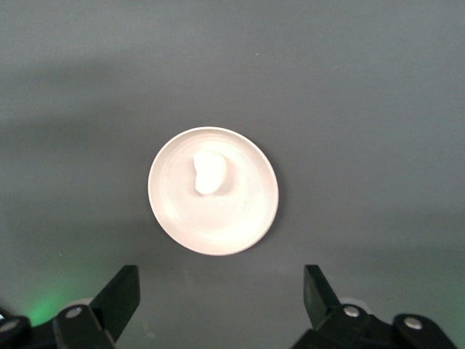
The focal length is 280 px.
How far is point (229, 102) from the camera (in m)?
0.412
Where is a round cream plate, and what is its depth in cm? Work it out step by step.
Location: (213, 198)
Edge pixels: (148, 191), (277, 191)
Apparent span = 277 - 148 = 129 px
Physical span ≈ 19.5 cm
Depth = focal length × physical span / apparent span = 280 × 19.5 / 129 = 42.3 cm
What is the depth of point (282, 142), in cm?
41.4
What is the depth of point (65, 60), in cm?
43.1
